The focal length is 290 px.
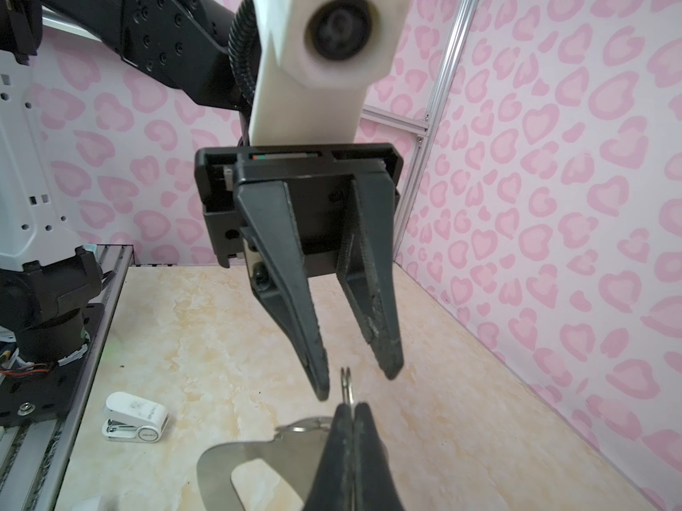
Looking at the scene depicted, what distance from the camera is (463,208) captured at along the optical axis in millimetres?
753

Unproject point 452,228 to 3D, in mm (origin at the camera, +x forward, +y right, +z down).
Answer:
(784, 311, -70)

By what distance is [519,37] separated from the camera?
0.630m

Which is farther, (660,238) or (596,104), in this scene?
(596,104)

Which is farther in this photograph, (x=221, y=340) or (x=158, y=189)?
(x=158, y=189)

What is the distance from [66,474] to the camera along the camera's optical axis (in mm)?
302

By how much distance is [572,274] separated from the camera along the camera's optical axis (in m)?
0.532

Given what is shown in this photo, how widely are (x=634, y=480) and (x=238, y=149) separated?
71.8cm

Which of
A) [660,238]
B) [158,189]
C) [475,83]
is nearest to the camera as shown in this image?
[660,238]

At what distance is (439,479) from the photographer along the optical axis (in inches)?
14.63

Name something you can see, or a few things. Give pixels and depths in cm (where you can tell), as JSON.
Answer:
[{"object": "wire split ring", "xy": [346, 382]}, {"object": "oval cut-out", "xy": [263, 487], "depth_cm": 32.5}]

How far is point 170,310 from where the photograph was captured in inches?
20.96

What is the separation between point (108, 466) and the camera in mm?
314

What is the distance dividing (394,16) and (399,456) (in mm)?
448

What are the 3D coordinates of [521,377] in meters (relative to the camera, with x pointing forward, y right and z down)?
(0.606, 0.394, 0.249)

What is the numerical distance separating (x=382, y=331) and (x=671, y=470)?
62.7 centimetres

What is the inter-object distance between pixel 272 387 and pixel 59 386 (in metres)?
0.258

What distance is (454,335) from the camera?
0.659 m
